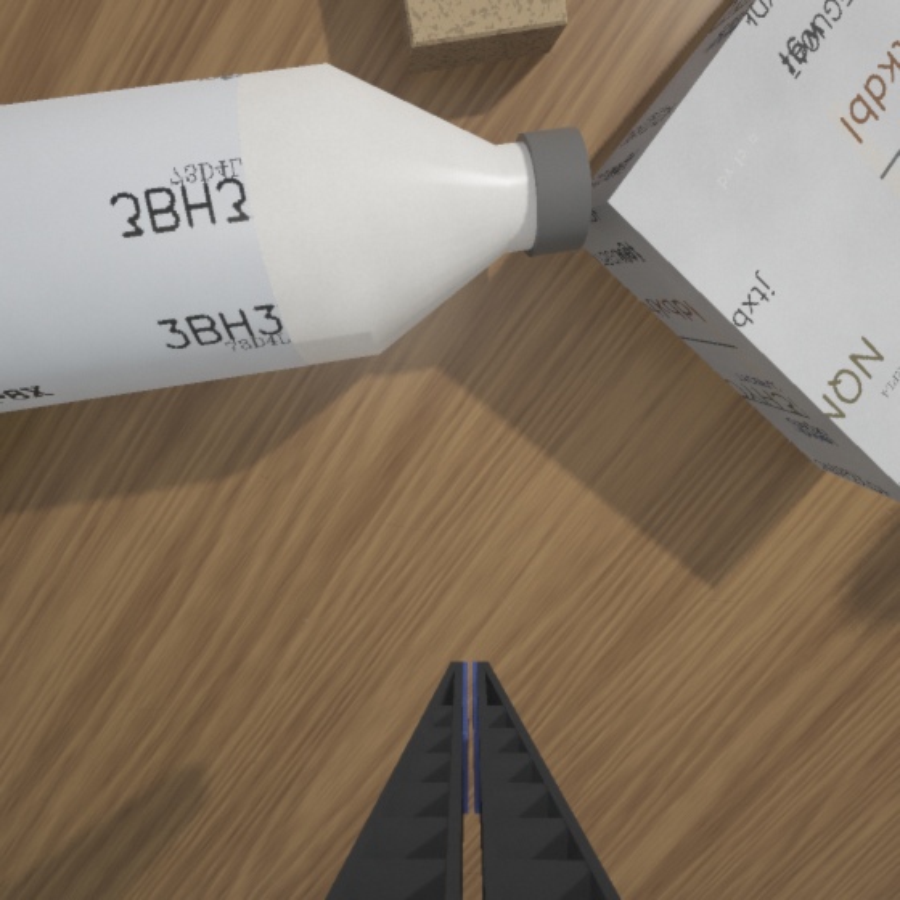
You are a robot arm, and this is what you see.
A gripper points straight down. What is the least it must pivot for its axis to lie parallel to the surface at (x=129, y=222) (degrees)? 86
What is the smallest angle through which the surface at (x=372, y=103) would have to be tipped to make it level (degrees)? 53
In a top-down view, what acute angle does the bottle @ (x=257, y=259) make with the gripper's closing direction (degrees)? 7
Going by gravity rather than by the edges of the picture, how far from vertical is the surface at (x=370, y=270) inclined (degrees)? 52
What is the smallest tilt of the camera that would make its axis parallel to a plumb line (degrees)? 16
